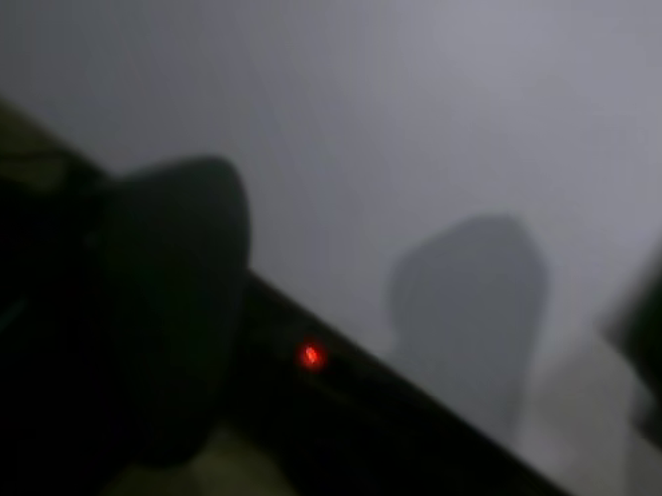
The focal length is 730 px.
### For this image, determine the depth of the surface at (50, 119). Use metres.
About 0.188 metres

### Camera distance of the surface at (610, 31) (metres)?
About 0.170 metres

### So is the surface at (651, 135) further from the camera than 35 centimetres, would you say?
No

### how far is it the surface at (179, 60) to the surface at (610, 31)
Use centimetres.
About 10.3 centimetres

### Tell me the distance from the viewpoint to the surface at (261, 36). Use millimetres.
About 181 millimetres

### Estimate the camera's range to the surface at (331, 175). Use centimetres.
About 17.9 centimetres

